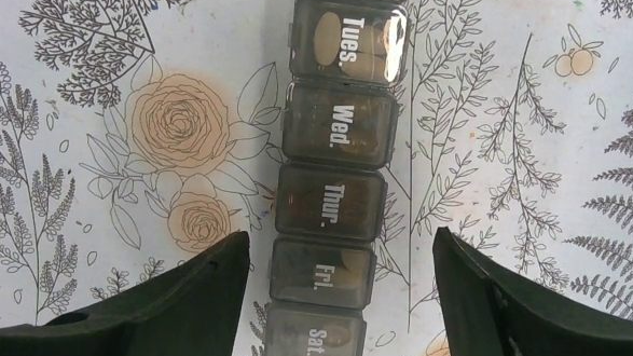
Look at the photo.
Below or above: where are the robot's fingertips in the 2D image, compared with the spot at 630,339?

above

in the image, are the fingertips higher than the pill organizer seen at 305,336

yes

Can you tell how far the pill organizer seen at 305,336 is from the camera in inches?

around 7in

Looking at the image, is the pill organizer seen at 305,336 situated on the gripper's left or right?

left

